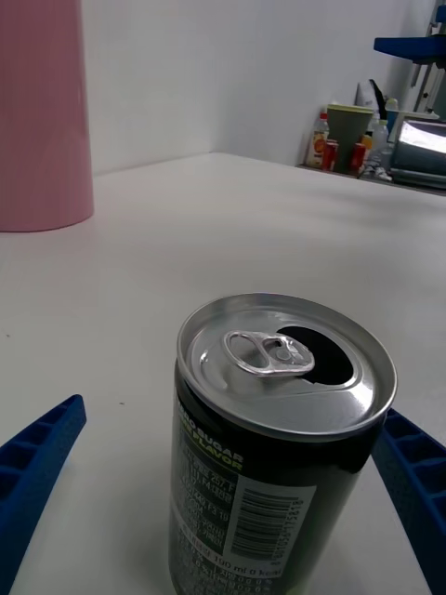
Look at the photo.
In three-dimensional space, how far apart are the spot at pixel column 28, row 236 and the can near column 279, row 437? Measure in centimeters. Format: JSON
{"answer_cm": 39.1}
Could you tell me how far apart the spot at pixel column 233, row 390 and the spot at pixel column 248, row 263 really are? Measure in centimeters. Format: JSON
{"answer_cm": 30.4}
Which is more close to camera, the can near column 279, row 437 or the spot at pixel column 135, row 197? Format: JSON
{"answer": "can near column 279, row 437"}
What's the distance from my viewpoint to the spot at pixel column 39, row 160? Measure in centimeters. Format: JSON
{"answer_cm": 36.5}
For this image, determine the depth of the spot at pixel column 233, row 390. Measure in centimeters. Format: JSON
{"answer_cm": 7.8}
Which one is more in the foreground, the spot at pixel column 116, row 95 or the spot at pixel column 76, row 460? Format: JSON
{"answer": "spot at pixel column 76, row 460"}
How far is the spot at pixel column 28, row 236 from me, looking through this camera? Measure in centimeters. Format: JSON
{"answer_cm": 38.3}
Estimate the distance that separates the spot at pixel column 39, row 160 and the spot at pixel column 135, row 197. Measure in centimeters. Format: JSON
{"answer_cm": 17.8}
